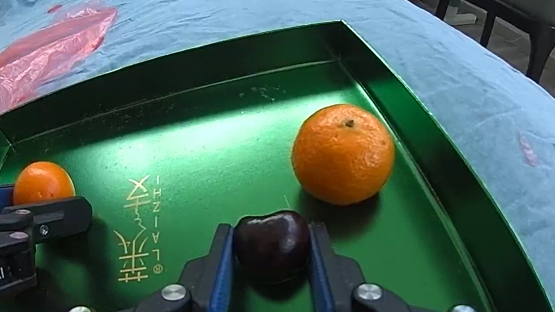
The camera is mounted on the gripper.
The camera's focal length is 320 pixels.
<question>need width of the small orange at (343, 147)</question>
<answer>4.3 centimetres</answer>
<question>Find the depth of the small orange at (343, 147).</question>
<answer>12.1 centimetres</answer>
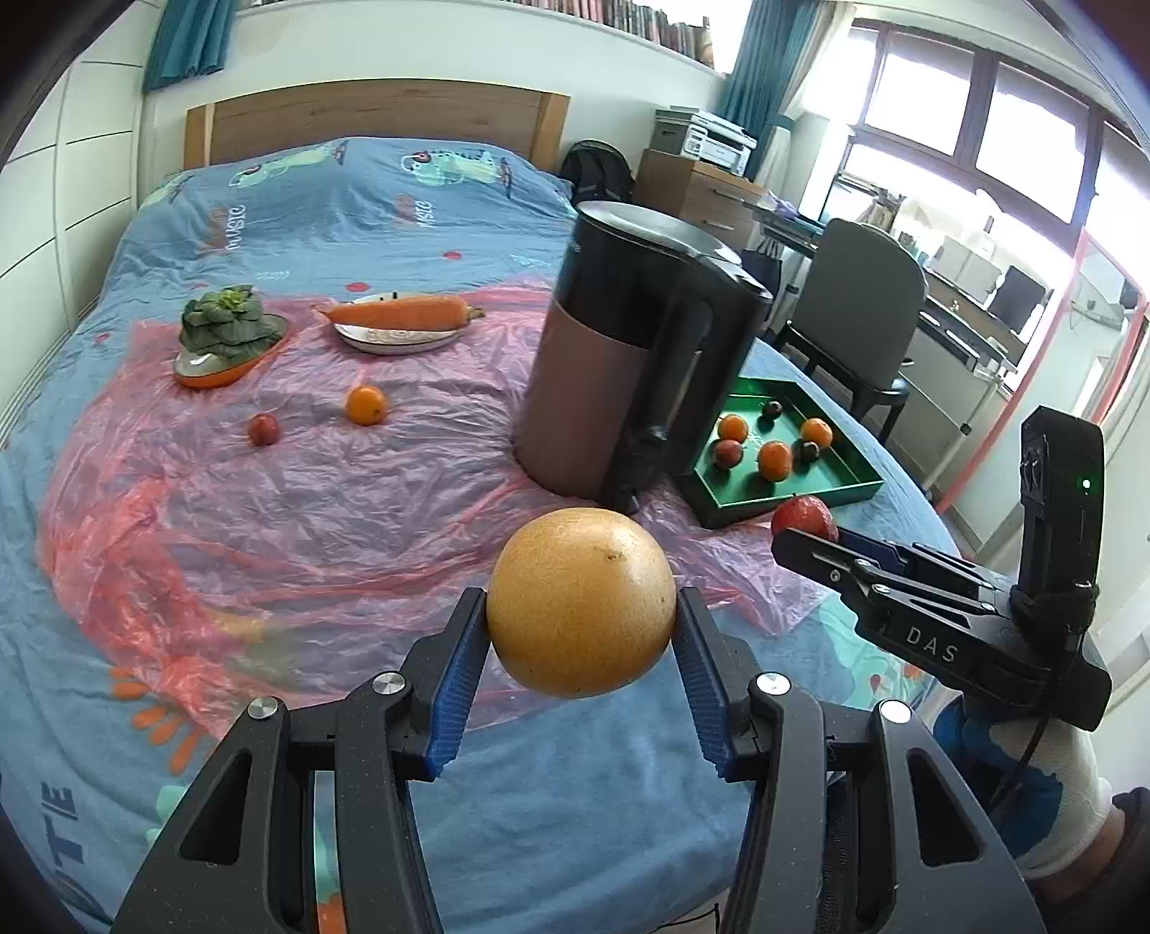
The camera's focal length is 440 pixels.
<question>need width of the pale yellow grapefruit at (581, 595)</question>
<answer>4.7 centimetres</answer>
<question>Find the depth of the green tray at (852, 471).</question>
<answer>52.5 centimetres</answer>
